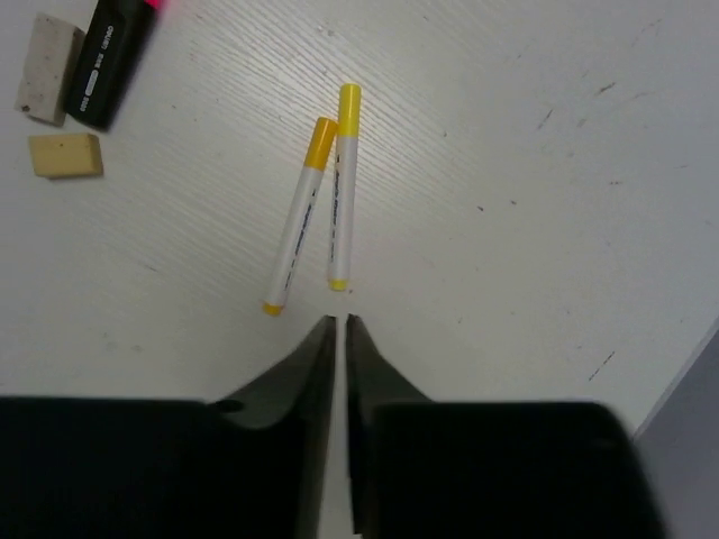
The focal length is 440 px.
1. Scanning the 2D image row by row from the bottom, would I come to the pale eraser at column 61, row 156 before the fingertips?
Nope
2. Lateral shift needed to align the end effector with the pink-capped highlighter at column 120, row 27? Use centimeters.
12 left
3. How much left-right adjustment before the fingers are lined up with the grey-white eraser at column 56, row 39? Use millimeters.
159 left
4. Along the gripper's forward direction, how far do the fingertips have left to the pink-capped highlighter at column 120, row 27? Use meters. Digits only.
0.17
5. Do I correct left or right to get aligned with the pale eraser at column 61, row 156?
left
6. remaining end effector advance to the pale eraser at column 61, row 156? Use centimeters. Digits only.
12
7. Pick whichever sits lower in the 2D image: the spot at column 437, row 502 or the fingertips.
The spot at column 437, row 502
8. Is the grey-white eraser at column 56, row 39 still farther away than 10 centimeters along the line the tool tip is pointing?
Yep
